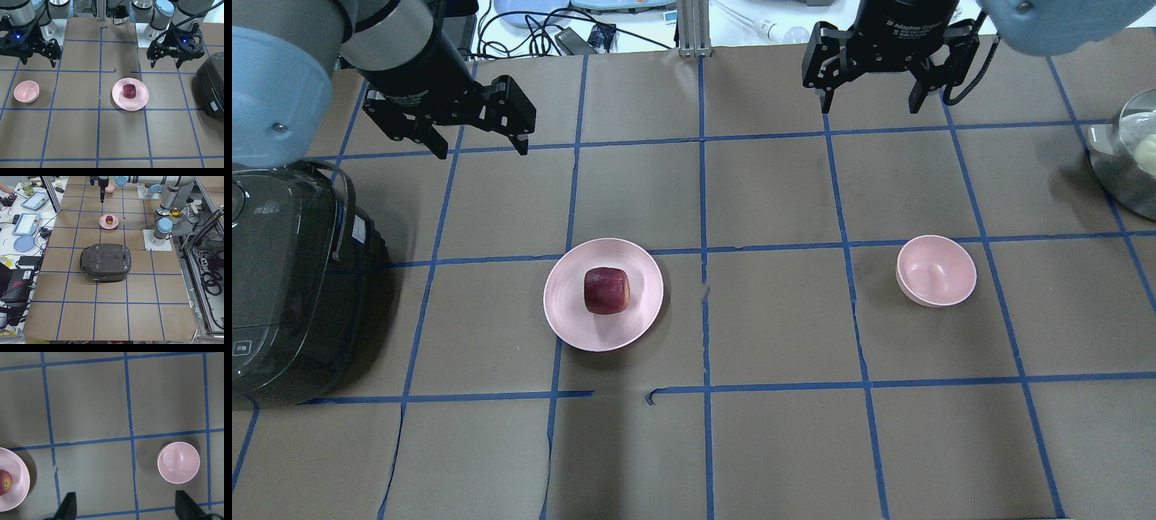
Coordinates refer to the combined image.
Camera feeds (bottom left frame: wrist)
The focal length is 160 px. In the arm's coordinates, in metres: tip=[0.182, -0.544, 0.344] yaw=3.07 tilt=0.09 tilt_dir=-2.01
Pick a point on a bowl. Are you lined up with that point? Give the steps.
Bowl: at (179, 462)
Going straight down, the gripper lands at: (114, 452)
Gap right in the image ≈ 0.201 m
Gap up in the image ≈ -0.036 m
Image right, in the arm's axes = (cos(yaw), sin(yaw)) = (cos(3.07), sin(3.07)) = (-0.997, 0.072)
Image up, in the arm's axes = (-sin(yaw), cos(yaw)) = (-0.072, -0.997)
Move = gap right × image right + gap up × image up = 0.201 × (-0.997, 0.072) + (-0.036) × (-0.072, -0.997) = (-0.198, 0.050) m
Target = tip + move = (0.182, -0.544) + (-0.198, 0.050) = (-0.016, -0.494) m
Length of the move = √((-0.198)² + 0.050²) = 0.204 m
Lined up (within 0.02 m)? 0.204 ≥ 0.02, so no
